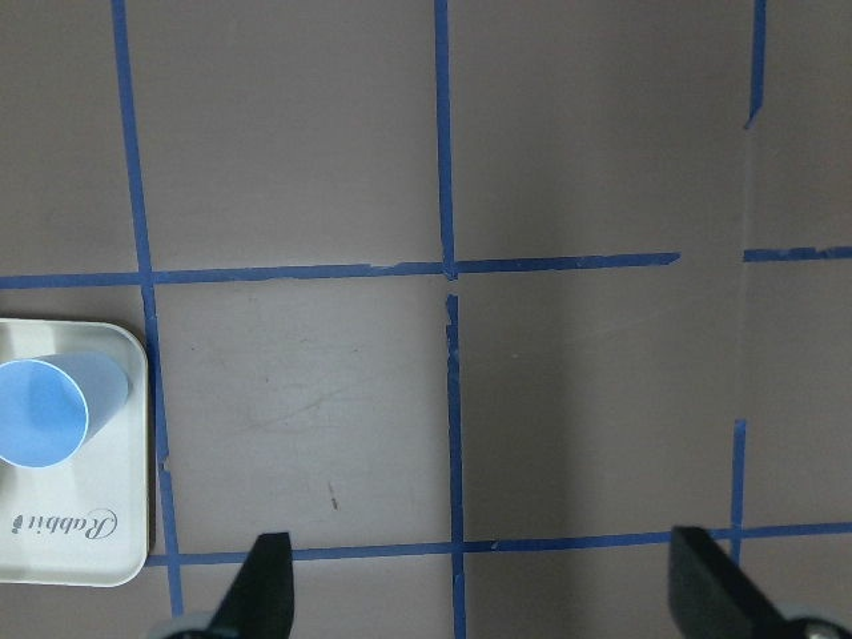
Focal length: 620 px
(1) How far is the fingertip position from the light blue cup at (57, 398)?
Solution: 44.8cm
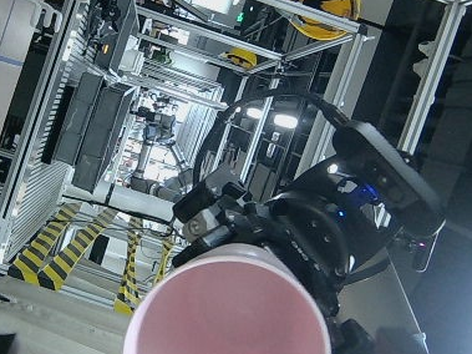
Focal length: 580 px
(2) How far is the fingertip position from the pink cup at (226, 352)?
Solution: 11.0cm
